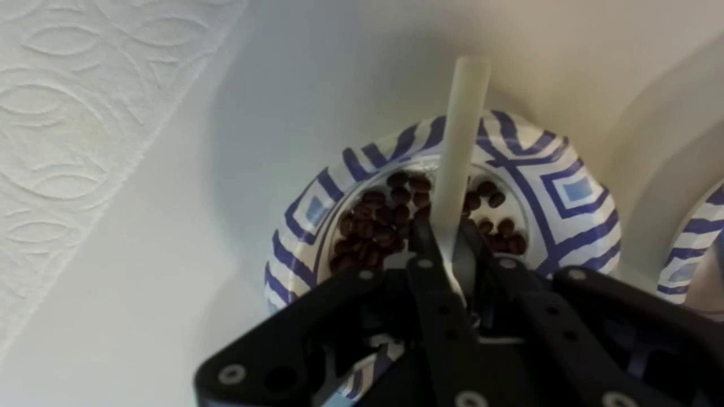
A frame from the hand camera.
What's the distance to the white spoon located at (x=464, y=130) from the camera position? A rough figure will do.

I'd say 6 inches.

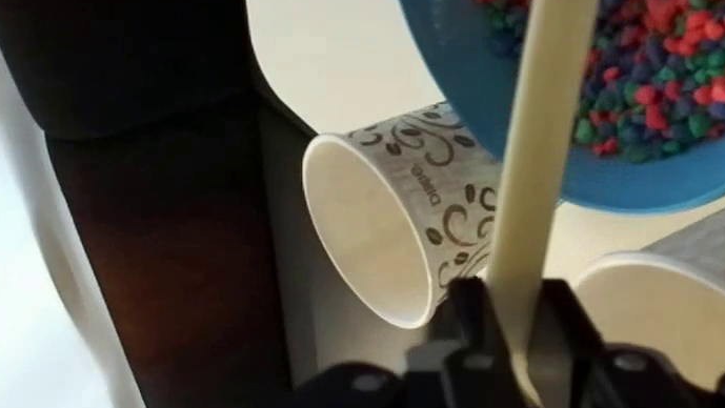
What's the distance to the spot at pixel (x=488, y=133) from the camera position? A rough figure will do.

I'd say 12 inches.

